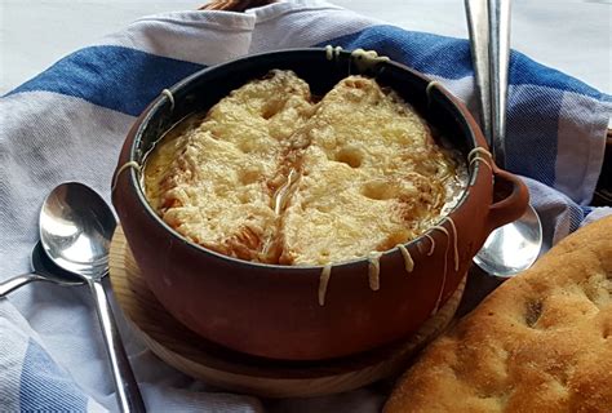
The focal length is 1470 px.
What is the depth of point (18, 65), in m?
1.017
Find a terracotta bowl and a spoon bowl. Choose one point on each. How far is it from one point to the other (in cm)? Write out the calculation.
Terracotta bowl: at (287, 289), depth ≈ 66.5 cm
Spoon bowl: at (78, 230), depth ≈ 81.0 cm
Gap across the image ≈ 11.9 cm
Depth gap = 81.0 - 66.5 = 14.5 cm
Total distance = sqrt(gap across the image^2 + depth gap^2) = sqrt(11.9^2 + 14.5^2) = 18.8 cm
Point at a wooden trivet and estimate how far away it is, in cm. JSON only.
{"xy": [244, 364], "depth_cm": 71.0}
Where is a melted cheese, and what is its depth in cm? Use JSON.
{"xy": [302, 174], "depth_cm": 72.0}
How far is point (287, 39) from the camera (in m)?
0.917
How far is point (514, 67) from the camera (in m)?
0.866
